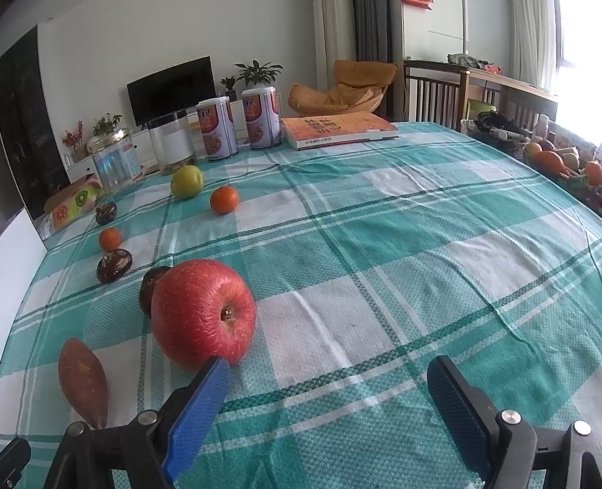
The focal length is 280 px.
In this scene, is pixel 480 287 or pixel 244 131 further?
pixel 244 131

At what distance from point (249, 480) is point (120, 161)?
22.05 inches

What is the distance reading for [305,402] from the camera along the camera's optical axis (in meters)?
0.142

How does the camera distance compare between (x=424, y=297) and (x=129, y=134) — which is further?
(x=129, y=134)

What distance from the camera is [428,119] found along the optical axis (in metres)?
1.936

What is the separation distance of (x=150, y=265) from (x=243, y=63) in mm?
2823

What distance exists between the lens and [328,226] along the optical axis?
281 millimetres

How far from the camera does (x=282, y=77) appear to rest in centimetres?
252.7

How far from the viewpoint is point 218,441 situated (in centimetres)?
12.4

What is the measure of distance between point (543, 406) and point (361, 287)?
0.529 ft

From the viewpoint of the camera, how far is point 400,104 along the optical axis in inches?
84.56

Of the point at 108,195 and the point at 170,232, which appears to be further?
the point at 108,195

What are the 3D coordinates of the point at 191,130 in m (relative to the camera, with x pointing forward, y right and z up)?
(0.505, -0.220, 0.234)

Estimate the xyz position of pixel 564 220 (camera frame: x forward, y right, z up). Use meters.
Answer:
(0.255, 0.351, 0.049)

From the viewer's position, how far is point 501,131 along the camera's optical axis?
2.044 feet

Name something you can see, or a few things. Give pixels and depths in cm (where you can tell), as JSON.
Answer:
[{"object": "orange book", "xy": [337, 128], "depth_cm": 50.9}, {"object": "big red apple", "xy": [203, 312], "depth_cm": 13.5}, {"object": "fruit basket", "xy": [556, 160]}, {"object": "fruit-print carton", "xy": [71, 206]}, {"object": "sweet potato", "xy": [83, 382]}]

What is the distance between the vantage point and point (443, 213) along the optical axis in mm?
281

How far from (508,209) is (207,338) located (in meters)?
0.354
